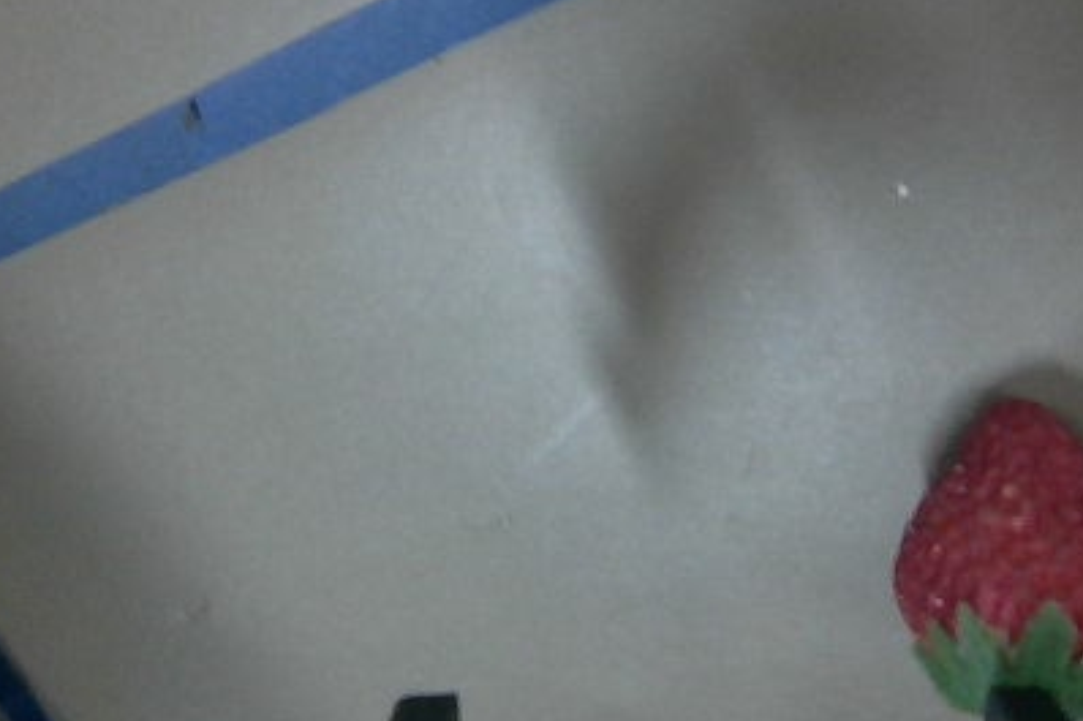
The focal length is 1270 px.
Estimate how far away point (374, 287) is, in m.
0.183
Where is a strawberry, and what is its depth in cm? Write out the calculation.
Location: (1029, 567)
Endpoints: (1019, 682), (1040, 406)
Apparent size = √((1040 − 1019)² + (682 − 406)²) = 277 px
True size ≈ 3.6 cm
Depth = focal length × true size ÷ apparent size = 1270 × 3.6 ÷ 277 = 16.5 cm
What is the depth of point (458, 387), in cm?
18.7
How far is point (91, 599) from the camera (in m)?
0.221
